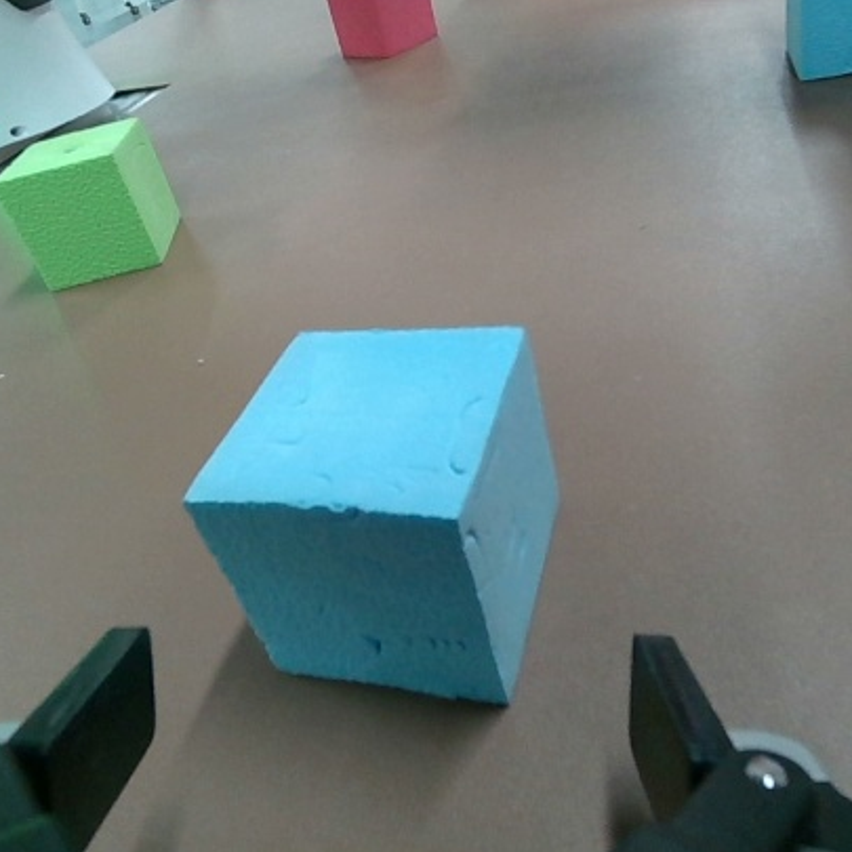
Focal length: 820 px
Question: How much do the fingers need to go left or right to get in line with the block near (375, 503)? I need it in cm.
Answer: Left: 0.4 cm

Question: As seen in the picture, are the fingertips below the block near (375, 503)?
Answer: Yes

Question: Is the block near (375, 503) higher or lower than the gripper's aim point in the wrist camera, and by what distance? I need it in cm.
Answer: Up: 3.3 cm

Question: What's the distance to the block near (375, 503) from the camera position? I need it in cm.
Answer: Roughly 15.3 cm

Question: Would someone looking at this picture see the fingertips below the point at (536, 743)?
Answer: No

